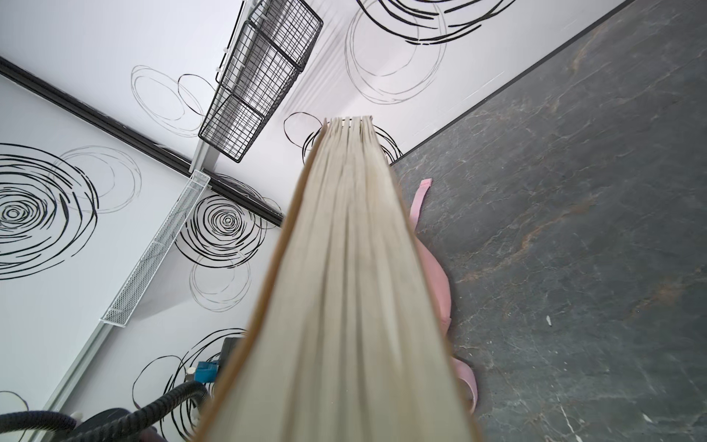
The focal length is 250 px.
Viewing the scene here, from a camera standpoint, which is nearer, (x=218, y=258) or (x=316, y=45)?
(x=316, y=45)

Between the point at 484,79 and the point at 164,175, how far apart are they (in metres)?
0.954

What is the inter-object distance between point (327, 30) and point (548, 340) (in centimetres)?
56.7

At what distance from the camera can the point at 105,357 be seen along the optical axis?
619 millimetres

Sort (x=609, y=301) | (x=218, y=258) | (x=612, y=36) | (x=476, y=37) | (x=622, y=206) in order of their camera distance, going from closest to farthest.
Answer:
1. (x=609, y=301)
2. (x=622, y=206)
3. (x=612, y=36)
4. (x=476, y=37)
5. (x=218, y=258)

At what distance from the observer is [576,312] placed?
23.7cm

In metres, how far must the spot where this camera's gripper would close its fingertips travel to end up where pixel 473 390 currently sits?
0.247

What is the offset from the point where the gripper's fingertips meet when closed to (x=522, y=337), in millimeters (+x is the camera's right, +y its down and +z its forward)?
(189, 66, 167)

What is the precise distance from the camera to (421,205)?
481 millimetres

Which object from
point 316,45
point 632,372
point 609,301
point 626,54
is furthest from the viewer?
point 316,45

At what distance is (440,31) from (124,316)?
909 millimetres

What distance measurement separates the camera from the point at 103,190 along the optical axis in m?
0.720

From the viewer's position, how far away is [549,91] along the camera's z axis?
14.65 inches

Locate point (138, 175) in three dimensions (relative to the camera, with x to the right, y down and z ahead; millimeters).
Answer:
(-658, -130, 785)

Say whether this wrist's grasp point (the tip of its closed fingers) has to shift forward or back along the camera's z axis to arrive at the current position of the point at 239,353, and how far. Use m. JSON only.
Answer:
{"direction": "back", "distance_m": 0.018}

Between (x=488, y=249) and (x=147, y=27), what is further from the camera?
(x=147, y=27)

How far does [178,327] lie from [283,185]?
522 millimetres

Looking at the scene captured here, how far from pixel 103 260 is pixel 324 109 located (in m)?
0.710

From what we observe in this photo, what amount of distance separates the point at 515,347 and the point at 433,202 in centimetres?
25.3

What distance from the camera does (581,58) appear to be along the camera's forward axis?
1.169 ft

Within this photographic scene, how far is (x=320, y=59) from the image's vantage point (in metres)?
0.528

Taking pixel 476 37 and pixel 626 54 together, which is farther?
pixel 476 37

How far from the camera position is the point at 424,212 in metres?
0.466

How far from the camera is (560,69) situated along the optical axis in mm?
373

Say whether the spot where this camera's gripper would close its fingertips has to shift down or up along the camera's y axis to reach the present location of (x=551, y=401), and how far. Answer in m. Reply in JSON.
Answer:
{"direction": "down", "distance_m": 0.103}

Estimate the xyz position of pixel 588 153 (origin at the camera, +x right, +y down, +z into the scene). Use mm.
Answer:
(288, -73, 291)

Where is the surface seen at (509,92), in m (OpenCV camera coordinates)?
(0.288, -0.209, 0.433)
